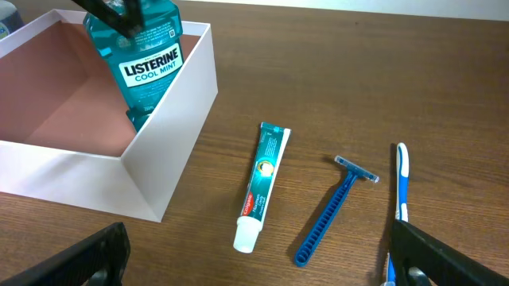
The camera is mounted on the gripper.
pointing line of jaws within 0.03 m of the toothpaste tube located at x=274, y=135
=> no
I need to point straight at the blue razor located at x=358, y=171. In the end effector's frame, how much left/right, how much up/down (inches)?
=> right by 4.1 in, then down by 2.4 in
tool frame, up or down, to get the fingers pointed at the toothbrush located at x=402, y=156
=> down
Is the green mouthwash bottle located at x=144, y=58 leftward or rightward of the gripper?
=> left
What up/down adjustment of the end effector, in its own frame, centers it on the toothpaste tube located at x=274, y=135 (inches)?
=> down by 1.6 in
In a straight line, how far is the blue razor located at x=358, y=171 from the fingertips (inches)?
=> around 7.4 in
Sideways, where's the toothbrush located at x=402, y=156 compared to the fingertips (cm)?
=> right by 15.4 cm
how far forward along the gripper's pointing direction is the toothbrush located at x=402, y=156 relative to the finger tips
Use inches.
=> around 6.5 in
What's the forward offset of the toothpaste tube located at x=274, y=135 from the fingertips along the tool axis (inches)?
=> around 7.4 in
